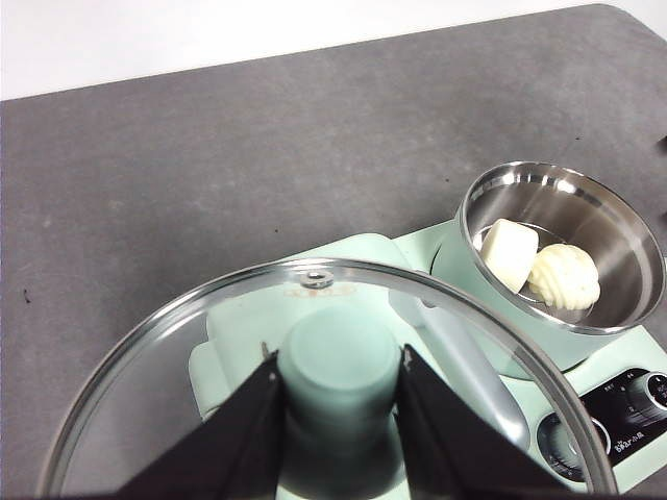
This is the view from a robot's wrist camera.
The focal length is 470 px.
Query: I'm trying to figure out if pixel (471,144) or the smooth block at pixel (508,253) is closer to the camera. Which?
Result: The smooth block at pixel (508,253)
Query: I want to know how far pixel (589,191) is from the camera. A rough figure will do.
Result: 40 centimetres
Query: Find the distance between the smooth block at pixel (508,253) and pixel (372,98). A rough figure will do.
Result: 36 centimetres
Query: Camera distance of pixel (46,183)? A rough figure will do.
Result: 49 centimetres
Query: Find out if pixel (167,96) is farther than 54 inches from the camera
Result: No
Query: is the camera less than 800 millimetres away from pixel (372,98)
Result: Yes
